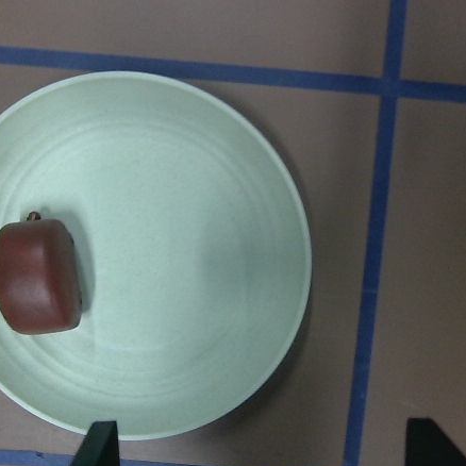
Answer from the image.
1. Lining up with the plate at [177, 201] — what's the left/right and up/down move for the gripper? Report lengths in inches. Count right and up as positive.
-1.5, +3.0
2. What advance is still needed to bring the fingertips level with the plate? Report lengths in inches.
5.1
